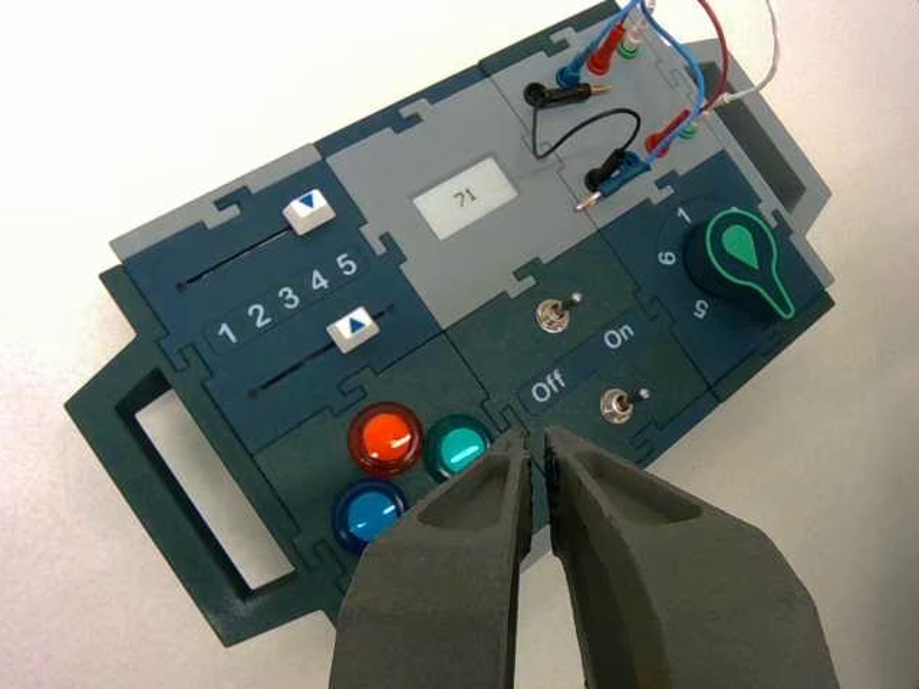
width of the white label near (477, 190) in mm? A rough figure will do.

25 mm.

